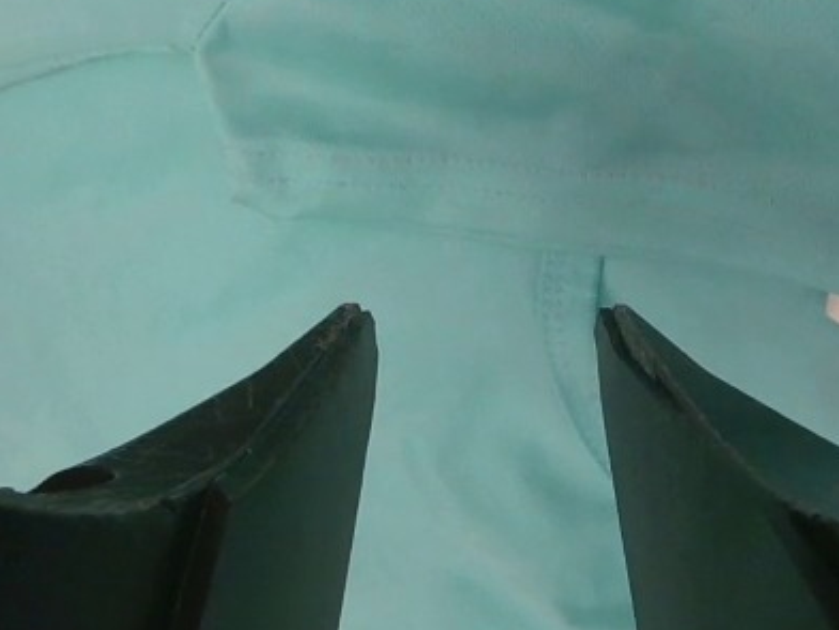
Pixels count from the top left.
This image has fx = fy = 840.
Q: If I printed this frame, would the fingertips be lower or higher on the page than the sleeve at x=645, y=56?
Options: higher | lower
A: lower
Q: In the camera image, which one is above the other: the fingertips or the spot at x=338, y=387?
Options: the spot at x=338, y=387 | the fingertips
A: the fingertips
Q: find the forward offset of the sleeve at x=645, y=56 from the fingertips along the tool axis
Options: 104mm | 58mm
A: 58mm
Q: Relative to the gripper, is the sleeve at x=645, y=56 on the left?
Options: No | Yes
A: No
